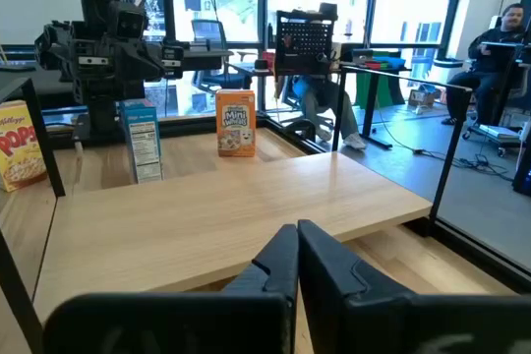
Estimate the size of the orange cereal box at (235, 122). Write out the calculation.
Physical size ≈ 12.3 cm
Opposite edges: (235, 90), (235, 155)
Size in the image = 155 - 90 = 65 px
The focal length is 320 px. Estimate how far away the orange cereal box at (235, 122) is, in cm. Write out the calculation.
Depth = focal length · physical size / size in the image = 320 · 12.3 / 65 = 60.6 cm
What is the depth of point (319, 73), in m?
2.65
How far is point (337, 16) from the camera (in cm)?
237.8
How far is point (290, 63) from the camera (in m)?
2.47
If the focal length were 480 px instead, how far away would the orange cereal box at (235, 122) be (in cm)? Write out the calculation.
Depth = focal length · physical size / size in the image = 480 · 12.3 / 65 = 90.8 cm
